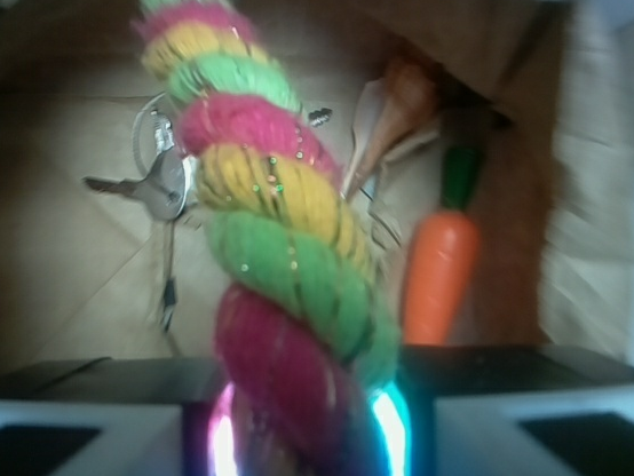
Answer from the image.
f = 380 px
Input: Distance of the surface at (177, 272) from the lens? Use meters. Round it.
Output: About 0.16 m.
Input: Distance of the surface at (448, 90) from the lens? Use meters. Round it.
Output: About 0.18 m.
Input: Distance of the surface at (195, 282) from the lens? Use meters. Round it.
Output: About 0.16 m.
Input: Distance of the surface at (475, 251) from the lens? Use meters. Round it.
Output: About 0.18 m.
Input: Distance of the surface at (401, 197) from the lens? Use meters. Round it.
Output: About 0.18 m.
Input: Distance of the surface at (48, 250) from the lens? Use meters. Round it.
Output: About 0.15 m.
